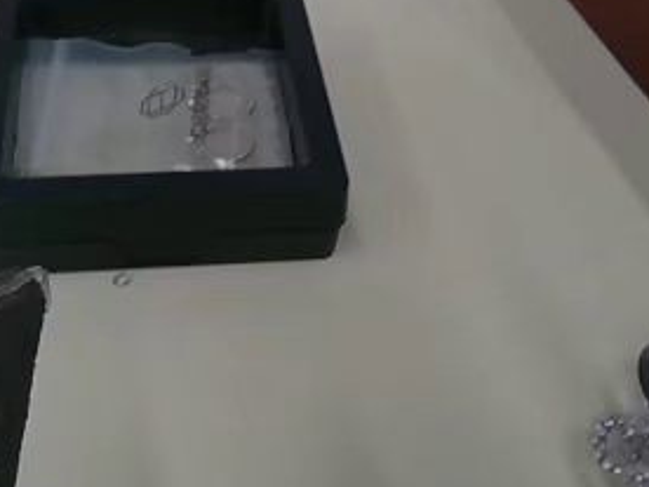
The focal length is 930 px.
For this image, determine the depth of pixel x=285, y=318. ~17.1 centimetres
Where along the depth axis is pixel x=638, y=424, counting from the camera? ~16.1 centimetres
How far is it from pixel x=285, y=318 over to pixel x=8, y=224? ~5.2 centimetres
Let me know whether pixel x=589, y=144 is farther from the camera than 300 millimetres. no
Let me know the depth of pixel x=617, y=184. ~20.1 centimetres
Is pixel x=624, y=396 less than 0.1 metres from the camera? no
